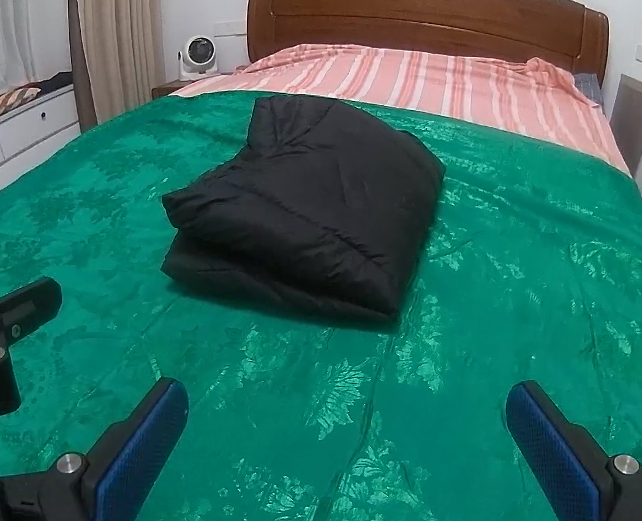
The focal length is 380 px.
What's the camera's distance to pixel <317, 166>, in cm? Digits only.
39.5
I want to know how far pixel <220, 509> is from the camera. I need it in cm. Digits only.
22.6
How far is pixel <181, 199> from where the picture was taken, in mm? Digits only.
370
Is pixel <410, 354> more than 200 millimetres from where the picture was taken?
Yes.
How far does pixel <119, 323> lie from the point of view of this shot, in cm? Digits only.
38.1
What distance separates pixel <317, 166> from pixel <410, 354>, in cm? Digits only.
21.7
